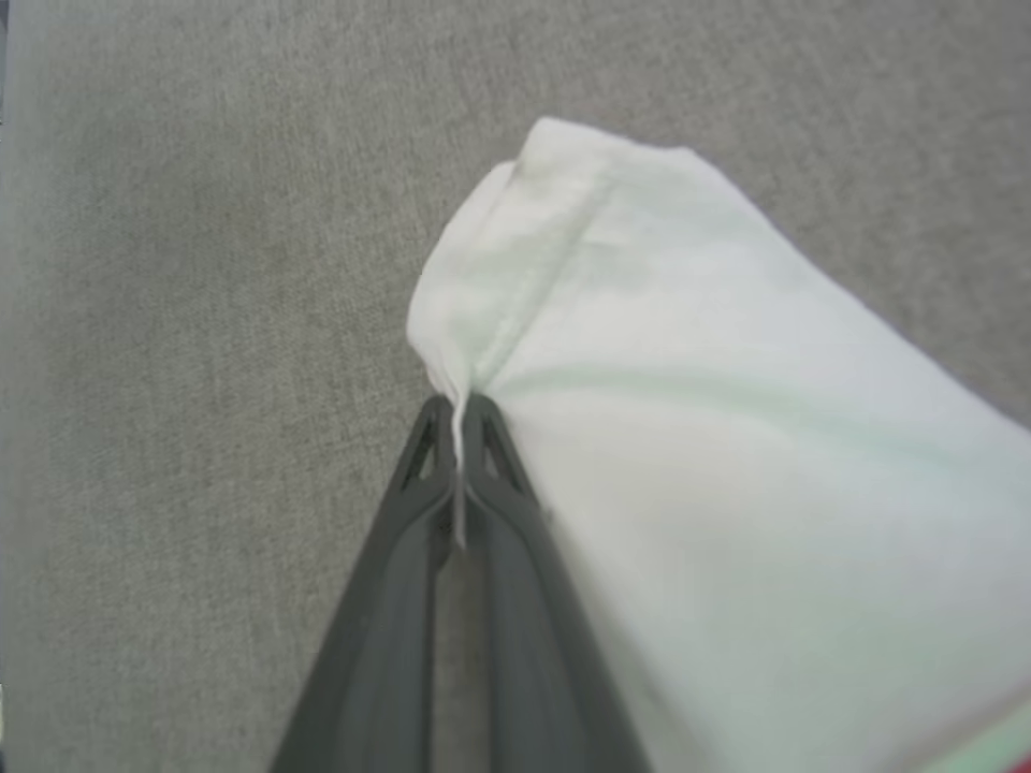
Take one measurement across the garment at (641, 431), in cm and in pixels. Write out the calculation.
Physical span: about 12.2 cm
Edges: (428, 261), (999, 716)
Span in pixels = sqrt((999 - 428)^2 + (716 - 261)^2) = 730 px
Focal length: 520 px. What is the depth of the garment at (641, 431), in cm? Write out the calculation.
Distance = focal length * physical span / span in pixels = 520 * 12.2 / 730 = 8.7 cm
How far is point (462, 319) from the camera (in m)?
0.10
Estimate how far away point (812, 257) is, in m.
0.10
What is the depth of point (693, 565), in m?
0.09
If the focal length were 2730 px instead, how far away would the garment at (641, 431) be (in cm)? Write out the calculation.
Distance = focal length * physical span / span in pixels = 2730 * 12.2 / 730 = 45.6 cm
